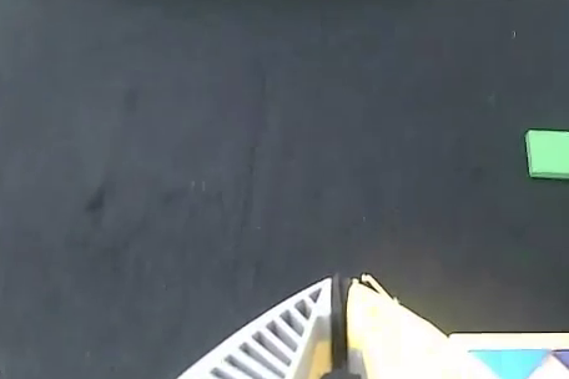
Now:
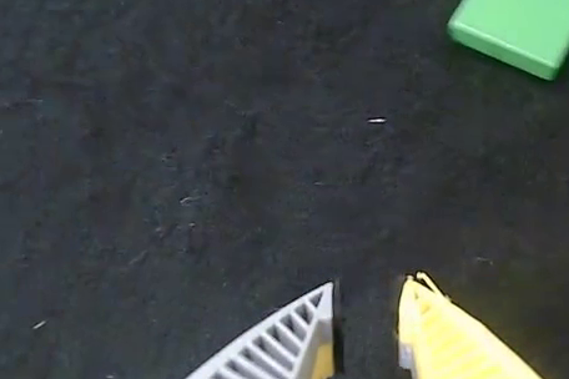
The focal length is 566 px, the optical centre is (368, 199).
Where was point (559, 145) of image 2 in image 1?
hidden
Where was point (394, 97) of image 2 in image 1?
hidden
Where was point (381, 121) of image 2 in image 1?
hidden
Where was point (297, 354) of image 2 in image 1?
on the gripper
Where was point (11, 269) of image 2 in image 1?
out of view
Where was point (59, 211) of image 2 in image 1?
out of view
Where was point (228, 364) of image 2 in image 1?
on the gripper
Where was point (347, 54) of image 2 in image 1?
hidden
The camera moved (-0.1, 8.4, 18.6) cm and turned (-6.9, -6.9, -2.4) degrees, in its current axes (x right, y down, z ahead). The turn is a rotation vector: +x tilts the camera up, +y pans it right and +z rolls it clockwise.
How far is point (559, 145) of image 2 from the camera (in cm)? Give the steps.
Match in image 1: hidden, so can't triangulate
Depth ≈ 16.8 cm
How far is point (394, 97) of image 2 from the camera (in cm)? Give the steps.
Match in image 1: hidden, so can't triangulate
Depth ≈ 17.7 cm
